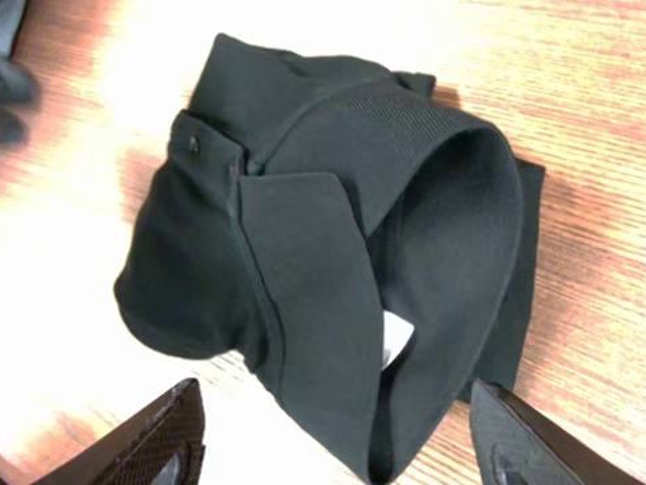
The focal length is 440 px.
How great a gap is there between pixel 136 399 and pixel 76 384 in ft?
0.23

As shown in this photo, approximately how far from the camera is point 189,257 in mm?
272

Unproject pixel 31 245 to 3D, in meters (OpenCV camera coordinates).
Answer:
(-0.249, 0.003, 0.385)

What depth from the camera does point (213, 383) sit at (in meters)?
0.30

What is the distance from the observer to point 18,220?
394 millimetres

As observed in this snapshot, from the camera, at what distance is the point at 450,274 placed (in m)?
0.20

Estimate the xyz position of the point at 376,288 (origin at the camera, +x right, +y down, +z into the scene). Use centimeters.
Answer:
(2.5, 2.2, 20.3)

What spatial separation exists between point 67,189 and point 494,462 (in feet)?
1.25

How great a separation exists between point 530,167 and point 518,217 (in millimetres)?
42

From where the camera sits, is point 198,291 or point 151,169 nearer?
point 198,291

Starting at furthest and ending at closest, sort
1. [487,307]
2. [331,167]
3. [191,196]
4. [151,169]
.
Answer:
[151,169], [191,196], [331,167], [487,307]

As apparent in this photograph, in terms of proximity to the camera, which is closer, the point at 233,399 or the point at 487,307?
the point at 487,307

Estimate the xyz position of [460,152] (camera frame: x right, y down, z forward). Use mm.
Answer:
(60, -39, 187)

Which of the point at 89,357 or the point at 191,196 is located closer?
the point at 191,196

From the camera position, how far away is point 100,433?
0.35 metres

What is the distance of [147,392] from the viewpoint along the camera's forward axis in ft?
1.06

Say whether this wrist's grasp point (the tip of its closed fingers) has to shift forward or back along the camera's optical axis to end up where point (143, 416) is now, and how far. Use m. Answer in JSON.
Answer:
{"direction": "back", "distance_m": 0.020}

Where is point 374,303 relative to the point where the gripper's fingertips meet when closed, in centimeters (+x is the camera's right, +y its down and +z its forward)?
(1.9, -0.6, 10.9)

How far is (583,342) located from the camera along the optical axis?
198mm

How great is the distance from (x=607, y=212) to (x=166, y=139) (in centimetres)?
27.7

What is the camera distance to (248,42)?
28.2 centimetres

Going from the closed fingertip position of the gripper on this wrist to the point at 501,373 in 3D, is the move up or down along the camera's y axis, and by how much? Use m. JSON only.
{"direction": "down", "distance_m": 0.027}

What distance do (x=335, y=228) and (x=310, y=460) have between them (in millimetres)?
149

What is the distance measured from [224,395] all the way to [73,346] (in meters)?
0.15

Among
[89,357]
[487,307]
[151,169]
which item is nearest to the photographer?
[487,307]

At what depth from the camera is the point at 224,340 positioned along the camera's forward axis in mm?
262

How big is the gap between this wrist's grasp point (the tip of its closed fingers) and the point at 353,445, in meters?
0.14
